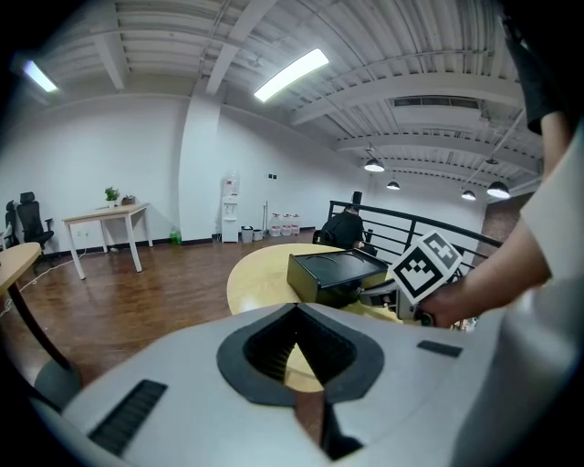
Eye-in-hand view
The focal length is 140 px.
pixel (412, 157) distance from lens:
3.26 meters.
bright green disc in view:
No.
